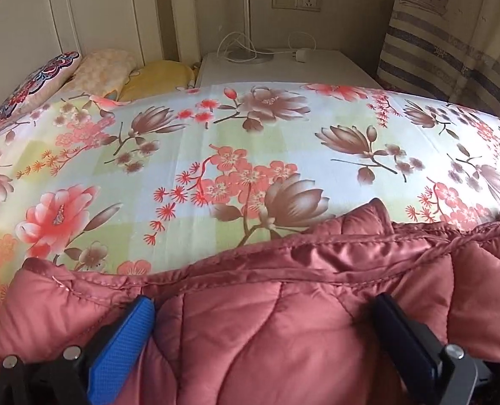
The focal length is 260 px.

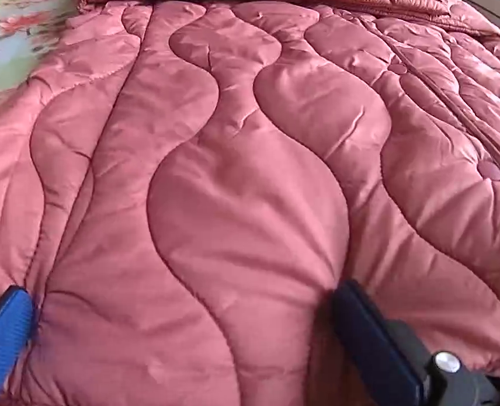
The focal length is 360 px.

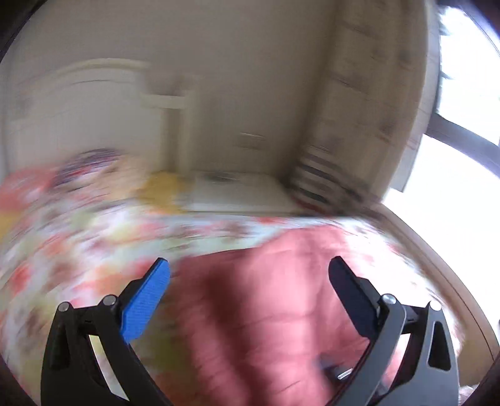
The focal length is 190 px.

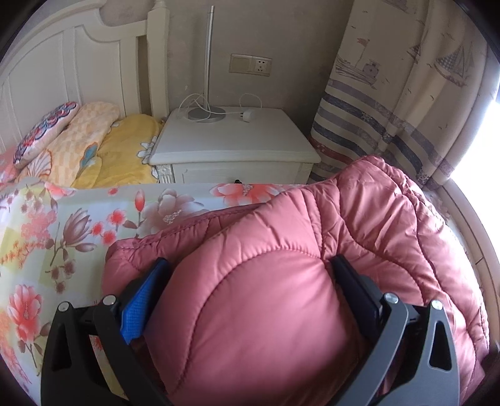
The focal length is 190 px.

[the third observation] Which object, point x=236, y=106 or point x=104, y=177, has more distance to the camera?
Point x=236, y=106.

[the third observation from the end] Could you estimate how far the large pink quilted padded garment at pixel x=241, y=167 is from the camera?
0.141 meters, roughly.

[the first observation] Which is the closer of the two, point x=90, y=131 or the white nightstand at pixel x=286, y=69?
Point x=90, y=131, by the look of it.

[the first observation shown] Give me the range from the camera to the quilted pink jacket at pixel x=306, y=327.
Its depth is about 0.096 meters.

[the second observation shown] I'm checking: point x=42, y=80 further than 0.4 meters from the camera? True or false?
False

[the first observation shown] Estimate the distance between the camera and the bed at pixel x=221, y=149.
Somewhere near 0.218 meters.

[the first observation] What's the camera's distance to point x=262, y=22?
It's 0.805 meters away.

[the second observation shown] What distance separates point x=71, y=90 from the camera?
It's about 0.169 meters away.

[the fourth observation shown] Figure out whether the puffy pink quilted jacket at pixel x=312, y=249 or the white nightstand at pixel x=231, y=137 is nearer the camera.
The puffy pink quilted jacket is the nearer one.

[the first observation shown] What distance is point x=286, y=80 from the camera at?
That's 0.668 meters.

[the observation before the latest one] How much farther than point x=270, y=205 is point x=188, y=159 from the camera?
0.147 meters more distance.

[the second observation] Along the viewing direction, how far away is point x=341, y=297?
About 0.107 meters.

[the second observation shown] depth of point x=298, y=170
I'd estimate 0.143 meters.

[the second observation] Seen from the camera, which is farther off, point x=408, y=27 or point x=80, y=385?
That would be point x=408, y=27.

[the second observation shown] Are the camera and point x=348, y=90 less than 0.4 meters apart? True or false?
True

